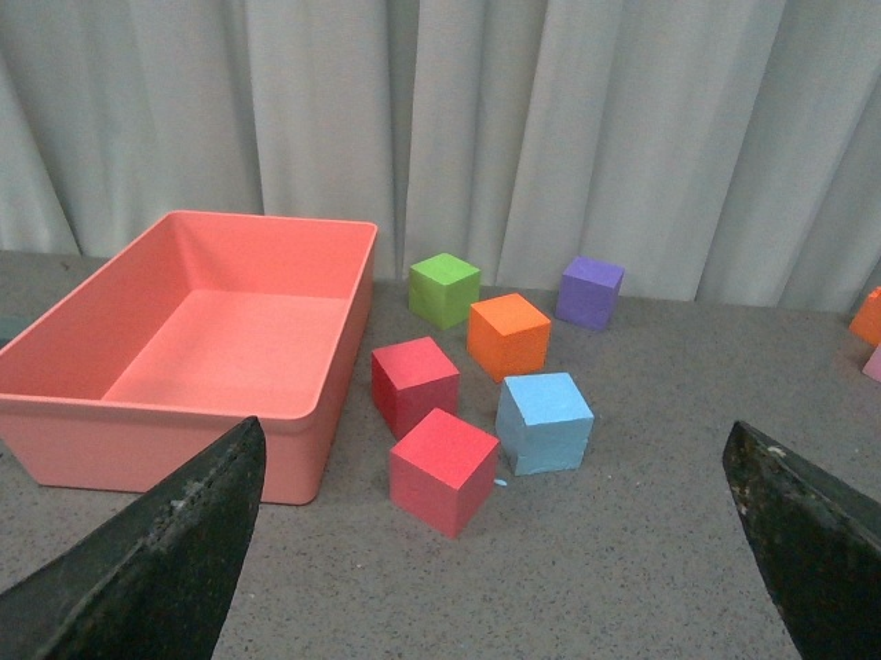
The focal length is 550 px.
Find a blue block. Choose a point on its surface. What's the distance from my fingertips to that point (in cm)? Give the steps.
Where the fingertips would meet: at (487, 453), depth ≈ 10.2 cm
Blue block: at (547, 422), depth ≈ 42.9 cm
Forward = object depth - fingertip depth = 42.9 - 10.2 = 32.7 cm
Right of the fingertips ≈ 7.5 cm
Down from the fingertips ≈ 4.5 cm
Total distance = sqrt(forward^2 + right^2 + down^2) = sqrt(32.7^2 + 7.5^2 + 4.5^2) = 33.8 cm
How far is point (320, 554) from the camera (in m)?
0.388
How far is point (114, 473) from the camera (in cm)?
40.8
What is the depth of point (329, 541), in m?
0.398
